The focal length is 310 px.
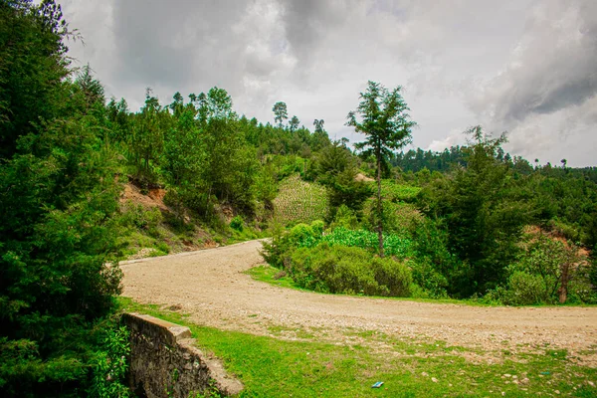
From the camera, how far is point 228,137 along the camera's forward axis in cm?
3105

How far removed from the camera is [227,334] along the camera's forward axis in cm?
637

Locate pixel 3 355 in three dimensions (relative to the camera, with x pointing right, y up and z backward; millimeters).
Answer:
(-4866, -2585, -5098)

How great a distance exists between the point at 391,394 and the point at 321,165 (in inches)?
1593

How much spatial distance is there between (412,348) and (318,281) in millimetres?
7109

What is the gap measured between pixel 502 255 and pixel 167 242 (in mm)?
20190

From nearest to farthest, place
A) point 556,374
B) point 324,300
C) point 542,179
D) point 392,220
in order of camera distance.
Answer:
point 556,374
point 324,300
point 392,220
point 542,179

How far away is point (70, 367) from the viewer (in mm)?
5648

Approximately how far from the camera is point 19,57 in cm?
581

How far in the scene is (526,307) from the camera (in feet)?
30.9

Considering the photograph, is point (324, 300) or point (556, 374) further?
point (324, 300)

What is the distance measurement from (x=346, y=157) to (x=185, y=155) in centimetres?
2333

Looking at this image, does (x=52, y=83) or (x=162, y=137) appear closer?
(x=52, y=83)

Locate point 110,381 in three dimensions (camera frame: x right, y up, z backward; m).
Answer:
(-4.36, -4.24, -7.18)

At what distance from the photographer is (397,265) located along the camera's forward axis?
1241cm

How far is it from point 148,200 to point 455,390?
26176mm

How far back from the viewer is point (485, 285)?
13711mm

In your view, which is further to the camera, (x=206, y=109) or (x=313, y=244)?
(x=206, y=109)

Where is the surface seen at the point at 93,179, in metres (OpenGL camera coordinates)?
(-4.42, 0.42, -6.65)

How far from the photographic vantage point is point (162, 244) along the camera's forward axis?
20484 mm

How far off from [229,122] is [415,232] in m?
21.8

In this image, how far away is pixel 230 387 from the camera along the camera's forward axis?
465cm

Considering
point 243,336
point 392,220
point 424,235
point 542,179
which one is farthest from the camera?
point 542,179
